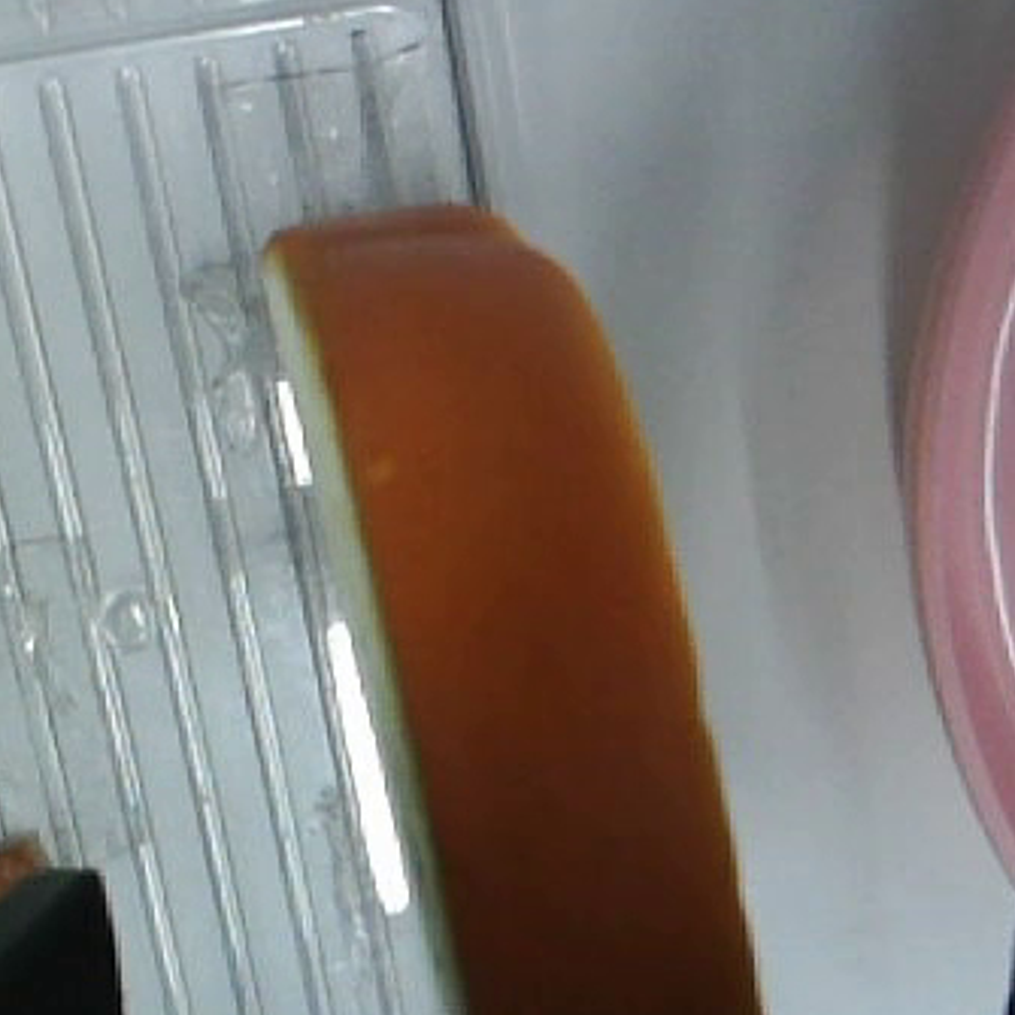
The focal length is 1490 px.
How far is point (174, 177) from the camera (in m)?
0.213
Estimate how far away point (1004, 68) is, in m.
0.211
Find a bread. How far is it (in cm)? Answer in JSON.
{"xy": [462, 398], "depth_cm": 9.2}
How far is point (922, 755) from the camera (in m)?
0.230
